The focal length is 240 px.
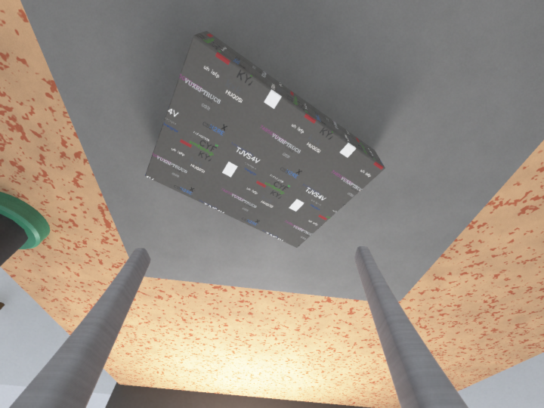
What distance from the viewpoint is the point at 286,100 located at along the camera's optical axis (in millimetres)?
177

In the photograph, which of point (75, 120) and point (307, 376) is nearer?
point (75, 120)

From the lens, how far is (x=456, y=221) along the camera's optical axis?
0.947ft

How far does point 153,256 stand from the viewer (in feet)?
1.19

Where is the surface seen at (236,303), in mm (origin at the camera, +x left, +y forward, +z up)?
(63, 439, -179)

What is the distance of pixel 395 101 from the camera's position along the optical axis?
0.678 feet

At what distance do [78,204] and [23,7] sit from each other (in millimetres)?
200

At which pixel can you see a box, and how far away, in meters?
[255, 146], 0.202 meters

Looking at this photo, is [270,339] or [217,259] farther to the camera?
[270,339]

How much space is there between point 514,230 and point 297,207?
0.900 feet

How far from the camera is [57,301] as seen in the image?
0.47 metres

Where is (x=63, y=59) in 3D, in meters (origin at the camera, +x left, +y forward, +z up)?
(0.171, 0.199, 0.119)

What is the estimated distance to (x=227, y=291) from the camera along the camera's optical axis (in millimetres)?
414

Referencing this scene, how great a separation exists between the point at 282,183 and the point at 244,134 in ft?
0.18

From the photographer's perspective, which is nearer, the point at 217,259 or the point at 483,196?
the point at 483,196

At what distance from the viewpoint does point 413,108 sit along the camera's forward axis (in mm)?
209

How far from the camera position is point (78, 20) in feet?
0.60

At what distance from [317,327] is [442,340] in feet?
0.84
